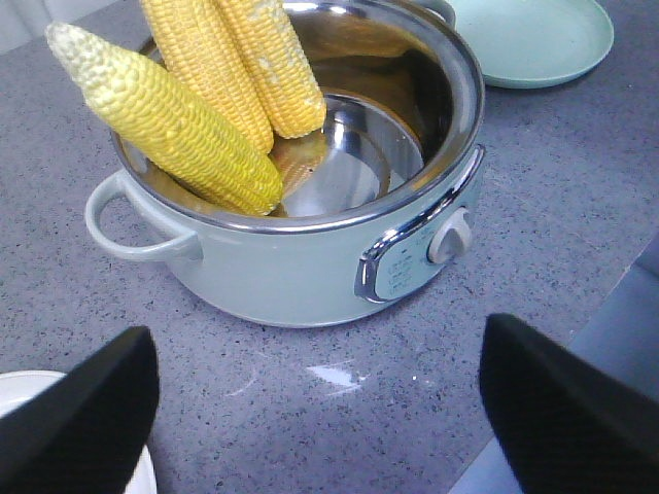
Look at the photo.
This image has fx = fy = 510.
breadth of the corn @ (151, 108):
1.7 inches
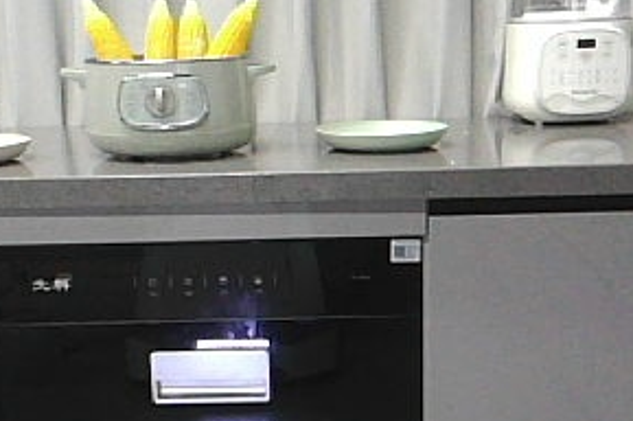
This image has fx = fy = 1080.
breadth of the pot:
4.9 inches
